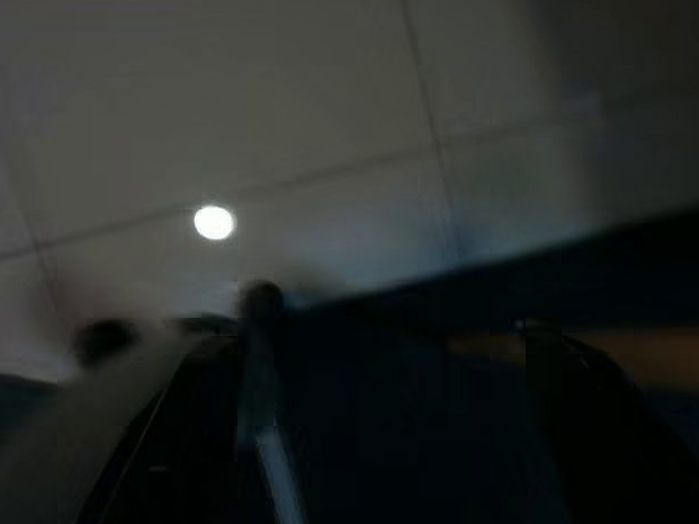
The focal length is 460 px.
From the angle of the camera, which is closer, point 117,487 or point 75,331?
point 117,487

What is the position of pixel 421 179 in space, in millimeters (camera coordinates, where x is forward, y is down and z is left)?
(632, -114, -99)

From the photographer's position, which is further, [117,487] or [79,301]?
[79,301]

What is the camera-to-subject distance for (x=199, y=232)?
0.621m

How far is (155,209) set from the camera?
0.613 meters

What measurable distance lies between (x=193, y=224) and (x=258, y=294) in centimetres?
13.0

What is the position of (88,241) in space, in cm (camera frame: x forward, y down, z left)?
(60.7, -2.7, 35.0)

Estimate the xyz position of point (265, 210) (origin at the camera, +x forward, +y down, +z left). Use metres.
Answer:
(0.624, -0.071, 0.116)

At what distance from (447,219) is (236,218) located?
29.1 centimetres

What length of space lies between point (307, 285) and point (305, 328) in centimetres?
6.0

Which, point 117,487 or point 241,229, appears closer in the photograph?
point 117,487

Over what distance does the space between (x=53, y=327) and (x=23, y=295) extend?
0.057 meters

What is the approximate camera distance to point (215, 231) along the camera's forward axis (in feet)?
2.042

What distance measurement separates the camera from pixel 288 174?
2.037 feet

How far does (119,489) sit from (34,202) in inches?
26.25

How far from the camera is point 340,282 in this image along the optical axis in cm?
63.7

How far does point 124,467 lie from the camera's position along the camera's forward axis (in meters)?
0.066

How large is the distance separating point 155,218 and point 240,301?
6.30 inches

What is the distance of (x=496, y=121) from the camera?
2.084 feet

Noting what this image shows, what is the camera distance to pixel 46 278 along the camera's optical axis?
60.5cm

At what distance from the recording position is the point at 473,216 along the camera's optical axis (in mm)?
643
